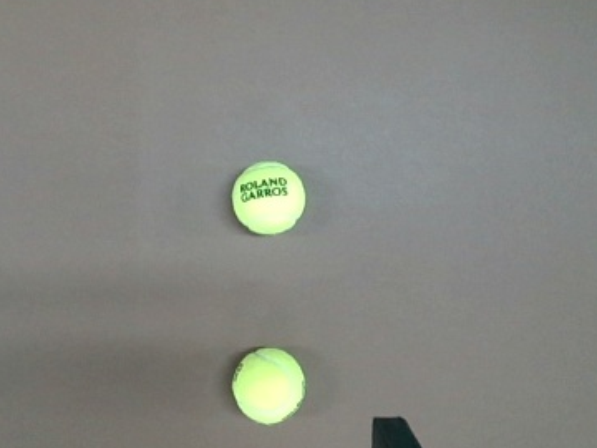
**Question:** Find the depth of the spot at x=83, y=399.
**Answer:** The camera sees the spot at x=83, y=399 at a depth of 625 mm.

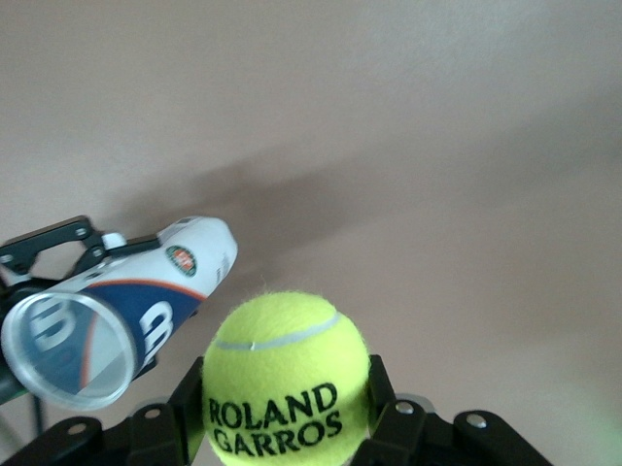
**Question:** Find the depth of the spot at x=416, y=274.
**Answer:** The camera sees the spot at x=416, y=274 at a depth of 452 mm.

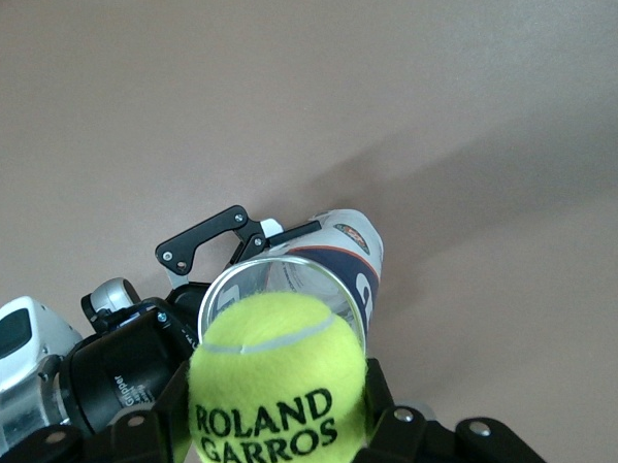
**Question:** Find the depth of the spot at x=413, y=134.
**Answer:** The camera sees the spot at x=413, y=134 at a depth of 338 mm.

